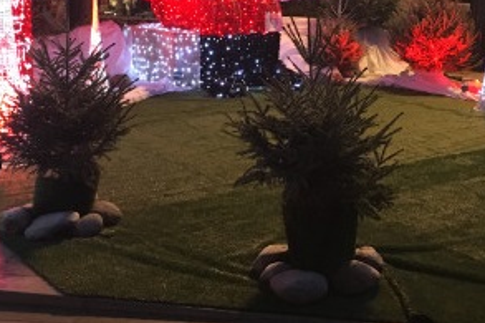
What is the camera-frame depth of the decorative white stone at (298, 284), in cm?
557.8
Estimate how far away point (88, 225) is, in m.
6.781
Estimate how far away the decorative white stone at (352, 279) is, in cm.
575.0
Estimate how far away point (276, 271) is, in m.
5.812
